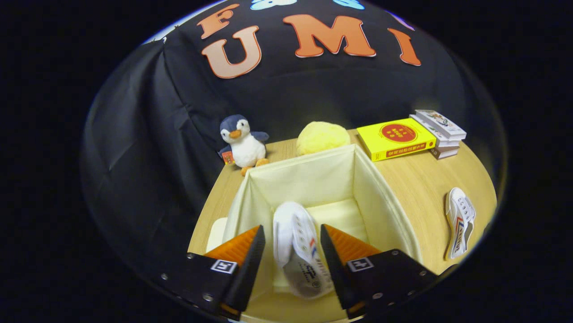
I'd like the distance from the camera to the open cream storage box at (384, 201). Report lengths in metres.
0.148 metres
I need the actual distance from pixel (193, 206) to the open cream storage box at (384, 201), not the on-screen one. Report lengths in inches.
38.3 inches
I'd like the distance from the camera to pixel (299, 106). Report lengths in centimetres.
61.5 centimetres
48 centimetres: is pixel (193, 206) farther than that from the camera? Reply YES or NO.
YES
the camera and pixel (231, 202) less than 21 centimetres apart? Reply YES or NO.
NO
